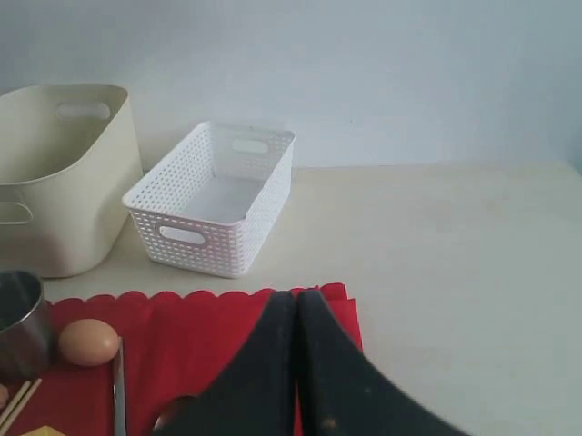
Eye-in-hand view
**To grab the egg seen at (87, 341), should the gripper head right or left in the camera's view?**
left

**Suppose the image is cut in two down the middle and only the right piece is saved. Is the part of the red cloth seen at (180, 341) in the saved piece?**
no

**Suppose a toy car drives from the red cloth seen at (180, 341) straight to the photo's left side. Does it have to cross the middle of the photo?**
no

